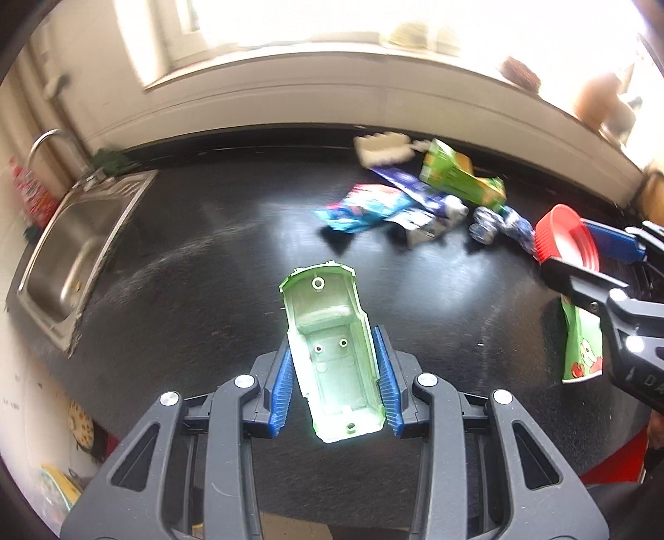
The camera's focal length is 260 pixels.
Prompt: Say whether the black counter at (208, 270) is located less than 0.47 m from the camera that shot this. (Y/N)
Response: Y.

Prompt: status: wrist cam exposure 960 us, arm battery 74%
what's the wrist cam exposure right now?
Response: 960 us

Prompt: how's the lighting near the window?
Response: It's overexposed, with bright daylight washing out the window area.

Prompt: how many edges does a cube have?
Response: 12

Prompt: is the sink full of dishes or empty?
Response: it looks empty

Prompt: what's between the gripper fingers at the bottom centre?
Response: a pale green plastic shell

